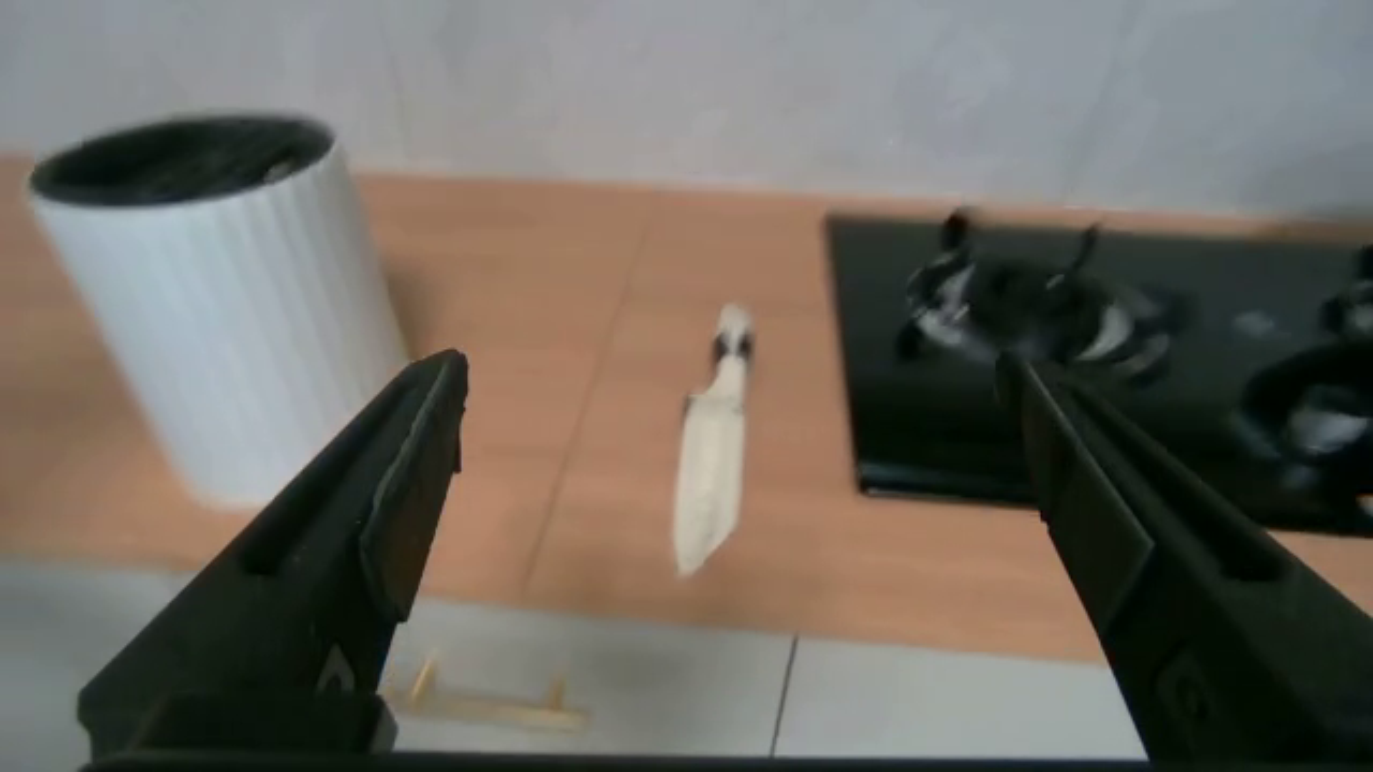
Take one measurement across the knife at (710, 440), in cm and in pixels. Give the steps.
Real size ≈ 4.0 cm
Edge pixels: (683, 438), (743, 444)
Size in pixels = sqrt((743 - 683)^2 + (444 - 438)^2) = 60 px
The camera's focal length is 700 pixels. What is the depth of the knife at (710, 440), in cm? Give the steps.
Distance = focal length * real size / size in pixels = 700 * 4.0 / 60 = 46.7 cm
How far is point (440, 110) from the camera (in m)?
0.804
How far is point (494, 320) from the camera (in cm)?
58.2
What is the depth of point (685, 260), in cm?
64.6
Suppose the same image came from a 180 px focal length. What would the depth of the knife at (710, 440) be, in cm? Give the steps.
Distance = focal length * real size / size in pixels = 180 * 4.0 / 60 = 12.0 cm
